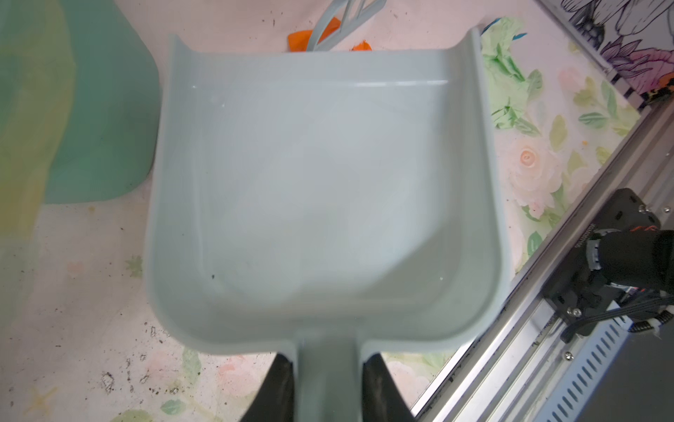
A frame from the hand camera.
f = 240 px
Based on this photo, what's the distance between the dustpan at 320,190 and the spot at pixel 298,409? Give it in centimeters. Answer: 7.5
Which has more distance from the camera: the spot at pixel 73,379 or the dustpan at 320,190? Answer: spot at pixel 73,379
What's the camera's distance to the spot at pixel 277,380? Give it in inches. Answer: 2.8
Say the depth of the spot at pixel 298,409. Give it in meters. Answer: 0.072
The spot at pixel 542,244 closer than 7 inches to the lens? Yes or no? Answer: No.
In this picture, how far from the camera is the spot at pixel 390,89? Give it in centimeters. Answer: 11.2
